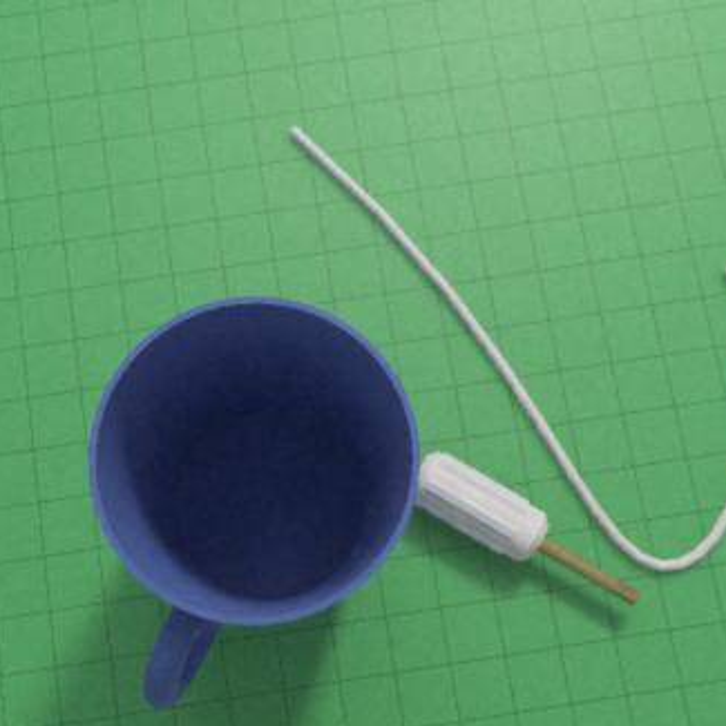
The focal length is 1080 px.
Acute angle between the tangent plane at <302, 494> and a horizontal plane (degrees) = 0°
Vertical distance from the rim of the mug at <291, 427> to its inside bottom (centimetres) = 12 cm
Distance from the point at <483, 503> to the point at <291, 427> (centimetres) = 8 cm
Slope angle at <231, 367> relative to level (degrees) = 87°
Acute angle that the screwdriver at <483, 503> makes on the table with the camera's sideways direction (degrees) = 30°
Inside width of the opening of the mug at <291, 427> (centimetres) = 9 cm
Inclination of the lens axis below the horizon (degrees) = 76°
